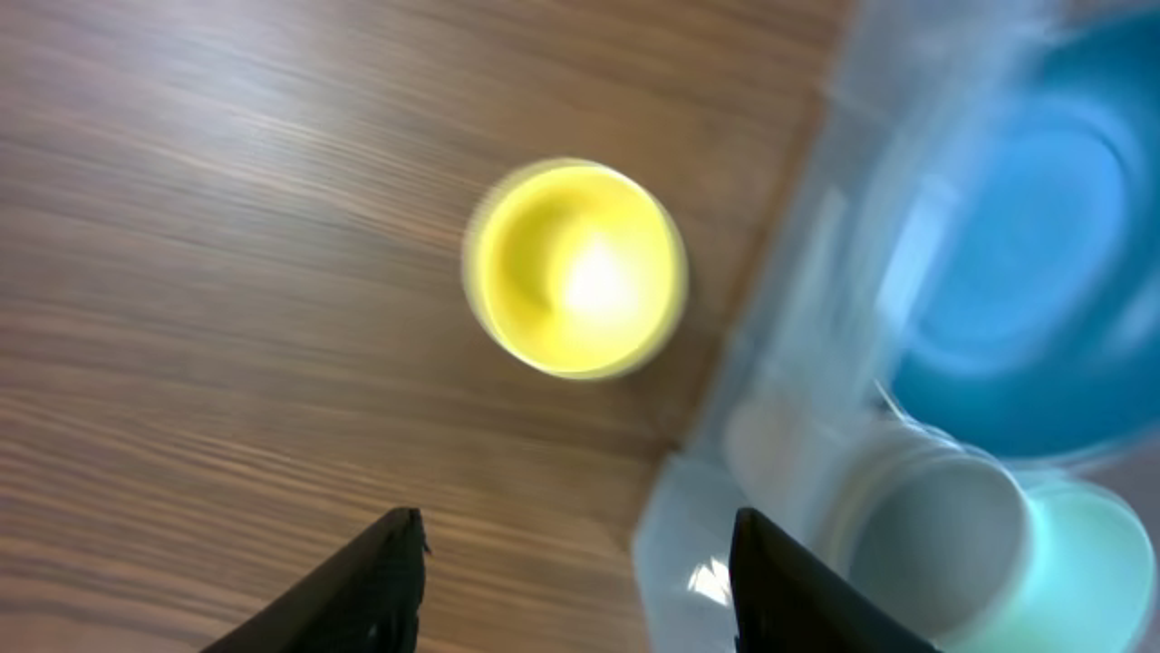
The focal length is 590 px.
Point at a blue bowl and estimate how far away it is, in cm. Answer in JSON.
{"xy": [1028, 370], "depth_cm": 32.3}
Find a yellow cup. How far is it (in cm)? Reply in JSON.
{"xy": [573, 251], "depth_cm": 29.4}
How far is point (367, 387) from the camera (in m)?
0.29
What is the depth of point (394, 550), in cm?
8.1
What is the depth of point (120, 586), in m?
0.30
